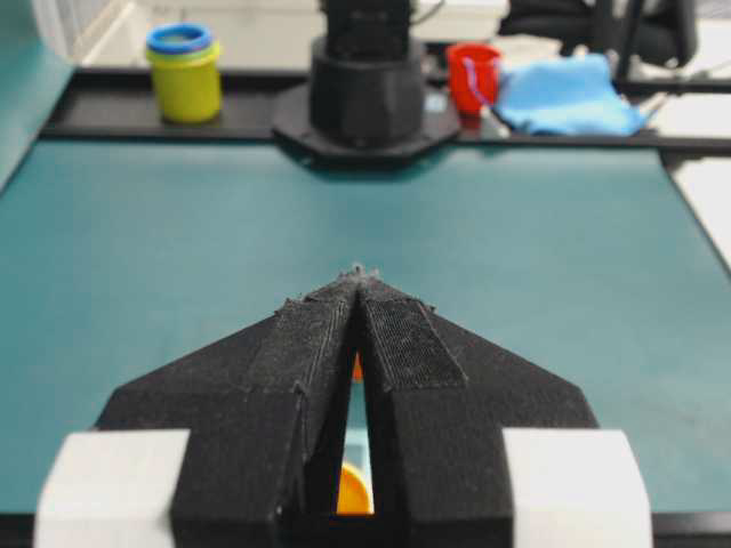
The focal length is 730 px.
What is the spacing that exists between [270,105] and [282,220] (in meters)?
0.194

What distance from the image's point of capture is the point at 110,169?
0.593 metres

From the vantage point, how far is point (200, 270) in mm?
483

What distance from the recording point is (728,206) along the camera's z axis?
1.894ft

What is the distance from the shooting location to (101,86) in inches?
28.41

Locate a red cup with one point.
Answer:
(472, 72)

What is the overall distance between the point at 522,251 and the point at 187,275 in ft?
0.757

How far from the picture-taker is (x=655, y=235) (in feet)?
1.760

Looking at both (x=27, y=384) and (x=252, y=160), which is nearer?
(x=27, y=384)

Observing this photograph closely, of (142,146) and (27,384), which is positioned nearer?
(27,384)

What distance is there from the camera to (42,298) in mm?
461

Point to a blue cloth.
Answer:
(565, 96)

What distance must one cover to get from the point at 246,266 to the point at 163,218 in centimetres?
9.0

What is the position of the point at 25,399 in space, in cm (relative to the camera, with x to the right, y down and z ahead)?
(-17.3, 6.9, 38.3)

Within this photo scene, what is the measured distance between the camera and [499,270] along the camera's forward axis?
49.2 centimetres

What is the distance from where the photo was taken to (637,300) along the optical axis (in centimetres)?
47.4

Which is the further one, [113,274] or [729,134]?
[729,134]

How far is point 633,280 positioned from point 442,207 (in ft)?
0.477

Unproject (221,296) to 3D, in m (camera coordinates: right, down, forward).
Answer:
(-0.084, 0.017, 0.461)
